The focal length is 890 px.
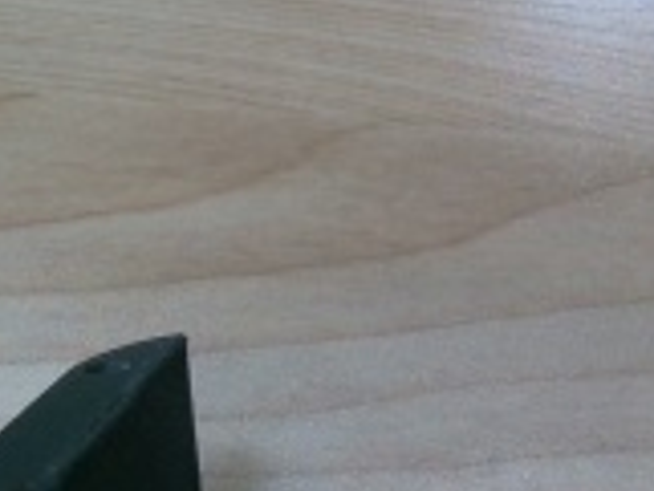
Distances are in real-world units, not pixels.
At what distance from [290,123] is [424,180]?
0.92 inches

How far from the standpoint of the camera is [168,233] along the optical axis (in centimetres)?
13.1

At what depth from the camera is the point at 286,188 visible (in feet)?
0.437

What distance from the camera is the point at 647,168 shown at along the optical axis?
12.8 cm

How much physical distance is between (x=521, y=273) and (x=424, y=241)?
1.5cm

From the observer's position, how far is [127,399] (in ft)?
0.257

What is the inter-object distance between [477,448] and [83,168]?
0.239 ft

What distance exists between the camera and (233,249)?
0.128 m

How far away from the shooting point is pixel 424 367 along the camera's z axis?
0.114 m

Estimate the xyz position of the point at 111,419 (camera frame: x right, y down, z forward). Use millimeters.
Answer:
(-18, 15, 75)

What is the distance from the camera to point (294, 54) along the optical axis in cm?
14.8

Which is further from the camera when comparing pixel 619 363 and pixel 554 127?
pixel 554 127

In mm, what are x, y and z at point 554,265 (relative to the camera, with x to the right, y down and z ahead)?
(32, 3, 121)

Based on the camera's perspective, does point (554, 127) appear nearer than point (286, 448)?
No

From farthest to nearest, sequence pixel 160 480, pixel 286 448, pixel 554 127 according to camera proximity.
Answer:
pixel 554 127
pixel 286 448
pixel 160 480

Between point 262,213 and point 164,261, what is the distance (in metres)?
0.015

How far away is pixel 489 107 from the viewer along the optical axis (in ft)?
0.452

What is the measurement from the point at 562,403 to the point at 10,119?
0.095m

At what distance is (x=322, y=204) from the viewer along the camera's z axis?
131mm

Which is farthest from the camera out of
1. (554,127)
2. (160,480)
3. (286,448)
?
(554,127)

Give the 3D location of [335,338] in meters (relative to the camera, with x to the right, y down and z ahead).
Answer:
(0.001, 0.013, 0.119)

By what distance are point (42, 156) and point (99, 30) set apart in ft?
0.087
